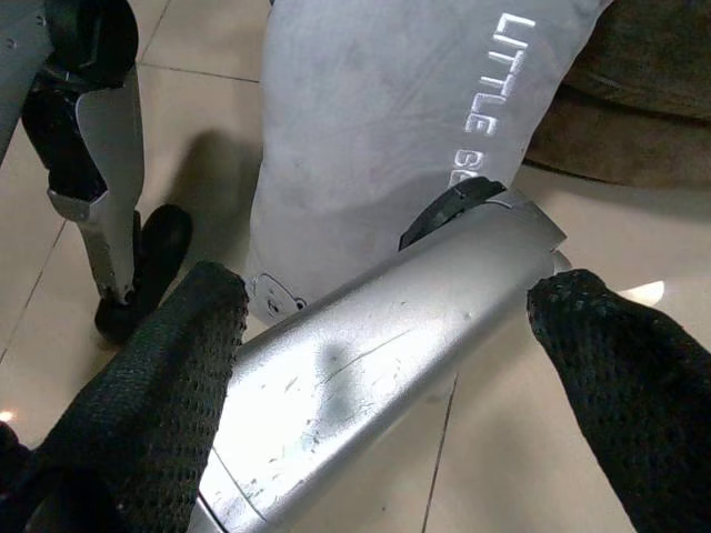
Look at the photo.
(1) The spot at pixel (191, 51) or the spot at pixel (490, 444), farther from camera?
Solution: The spot at pixel (191, 51).
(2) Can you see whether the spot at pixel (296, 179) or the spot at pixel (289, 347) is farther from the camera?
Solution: The spot at pixel (296, 179).
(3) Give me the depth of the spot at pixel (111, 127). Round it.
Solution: 41 cm.
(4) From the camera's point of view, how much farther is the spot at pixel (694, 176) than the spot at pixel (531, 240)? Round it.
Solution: 25 cm.
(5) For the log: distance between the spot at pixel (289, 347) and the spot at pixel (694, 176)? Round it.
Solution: 51 cm.
